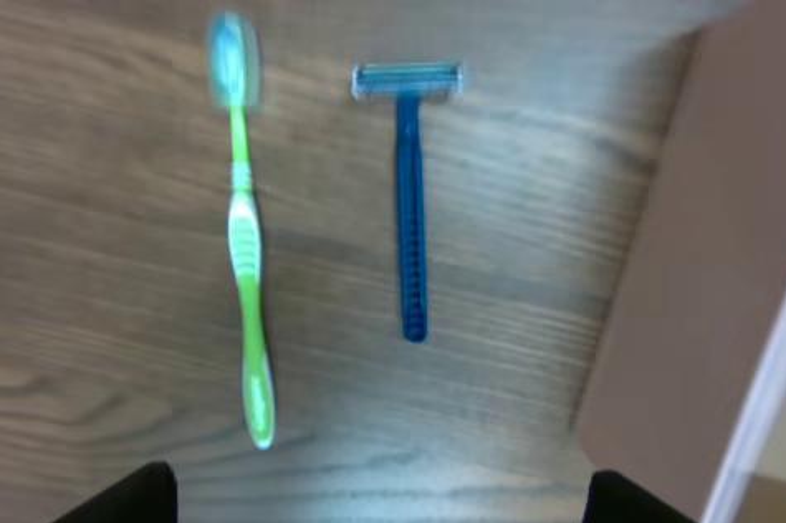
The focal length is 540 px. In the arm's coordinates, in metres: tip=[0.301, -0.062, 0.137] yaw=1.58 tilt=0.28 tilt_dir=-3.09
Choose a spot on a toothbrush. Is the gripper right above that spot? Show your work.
Toothbrush: pixel (230, 33)
Where the gripper would land: (387, 316)
Offset right in the image ≈ -0.066 m
Offset up in the image ≈ 0.118 m
Image right, in the arm's axes = (cos(yaw), sin(yaw)) = (cos(1.58), sin(1.58)) = (-0.009, 1.000)
Image up, in the arm's axes = (-sin(yaw), cos(yaw)) = (-1.000, -0.009)
Move = offset right * image right + offset up * image up = -0.066 * (-0.009, 1.000) + 0.118 * (-1.000, -0.009) = (-0.117, -0.067) m
Target = tip + move = (0.301, -0.062) + (-0.117, -0.067) = (0.184, -0.129) m
Length of the move = sqrt((-0.117)^2 + (-0.067)^2) = 0.135 m
Lined up (within 0.02 m)? 0.135 >= 0.02, so no
